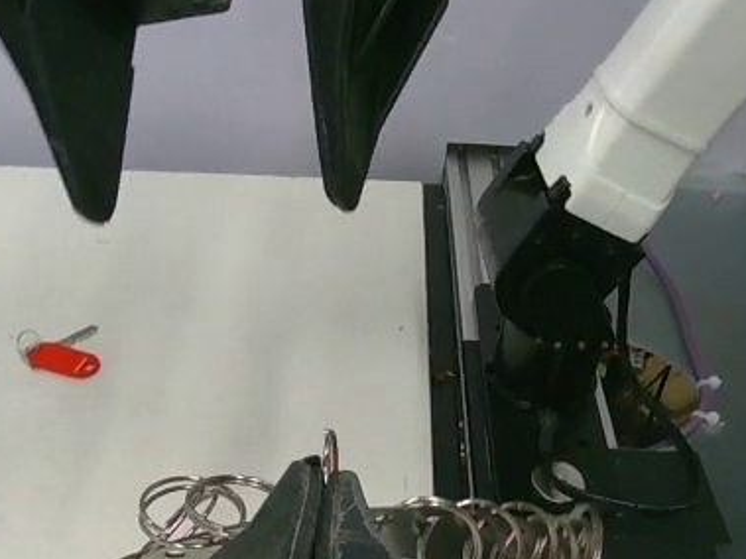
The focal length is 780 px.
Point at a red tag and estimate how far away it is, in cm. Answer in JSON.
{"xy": [54, 357], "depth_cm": 50.1}
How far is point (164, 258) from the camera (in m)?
0.58
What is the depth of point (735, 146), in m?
0.67
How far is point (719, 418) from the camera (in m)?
0.47
